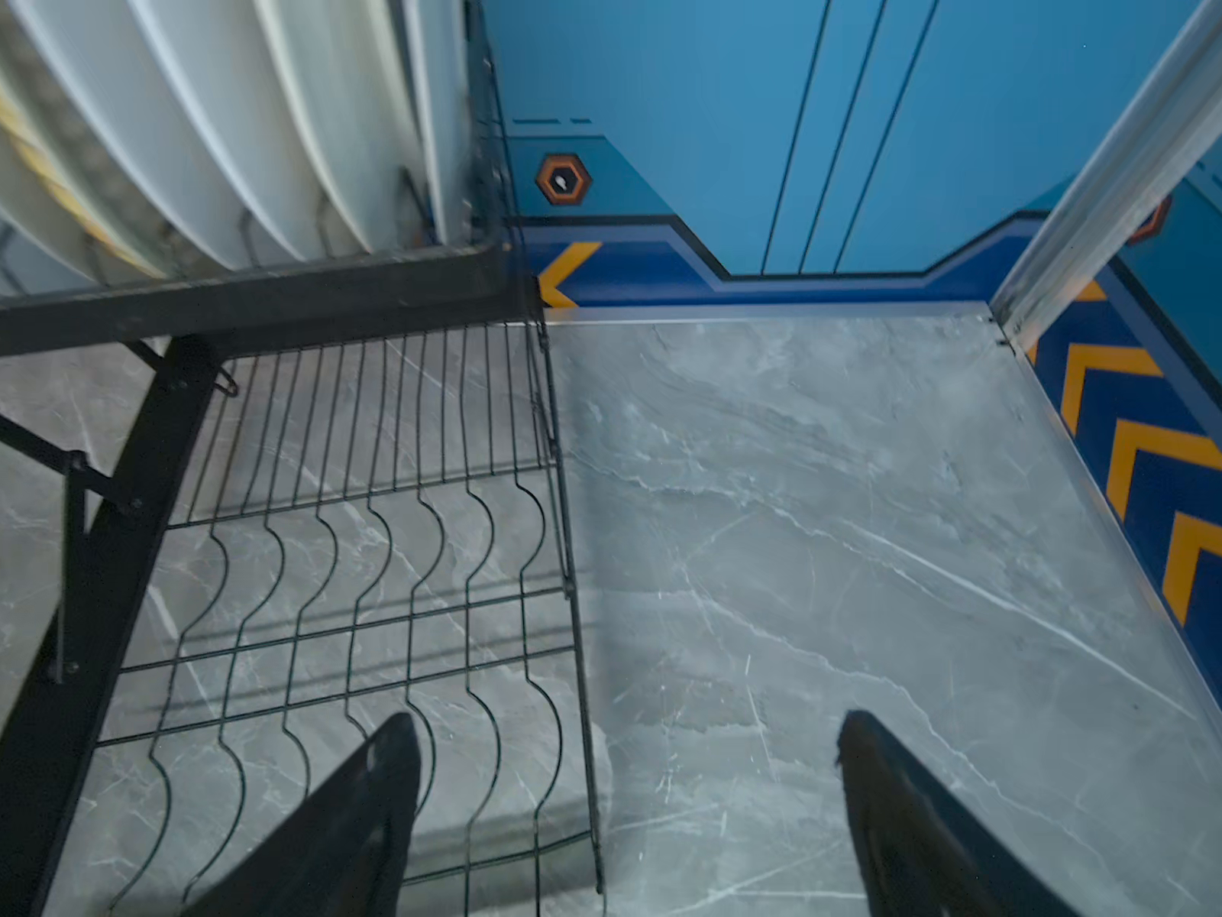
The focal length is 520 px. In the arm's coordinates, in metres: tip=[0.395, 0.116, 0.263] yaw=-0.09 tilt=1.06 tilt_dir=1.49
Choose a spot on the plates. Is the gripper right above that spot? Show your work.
Plates: pixel (198, 111)
Going straight down, the gripper lands at: (633, 792)
Error right in the picture: about -0.103 m
Error up in the picture: about 0.124 m
Picture right, in the arm's axes = (cos(yaw), sin(yaw)) = (cos(-0.09), sin(-0.09)) = (0.996, -0.090)
Picture up, in the arm's axes = (-sin(yaw), cos(yaw)) = (0.090, 0.996)
Move = error right * picture right + error up * picture up = -0.103 * (0.996, -0.090) + 0.124 * (0.090, 0.996) = (-0.091, 0.133) m
New position = tip + move = (0.395, 0.116) + (-0.091, 0.133) = (0.304, 0.249) m
Length of the move = sqrt((-0.091)^2 + 0.133^2) = 0.161 m
Lined up (within 0.02 m)? 0.161 >= 0.02, so no
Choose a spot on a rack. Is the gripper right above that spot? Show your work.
Rack: pixel (95, 556)
Going straight down, the gripper lands at: (633, 792)
Error right in the picture: about -0.325 m
Error up in the picture: about 0.115 m
Picture right, in the arm's axes = (cos(yaw), sin(yaw)) = (cos(-0.09), sin(-0.09)) = (0.996, -0.090)
Picture up, in the arm's axes = (-sin(yaw), cos(yaw)) = (0.090, 0.996)
Move = error right * picture right + error up * picture up = -0.325 * (0.996, -0.090) + 0.115 * (0.090, 0.996) = (-0.313, 0.144) m
New position = tip + move = (0.395, 0.116) + (-0.313, 0.144) = (0.082, 0.260) m
Length of the move = sqrt((-0.313)^2 + 0.144^2) = 0.345 m
Lined up (within 0.02 m)? 0.345 >= 0.02, so no
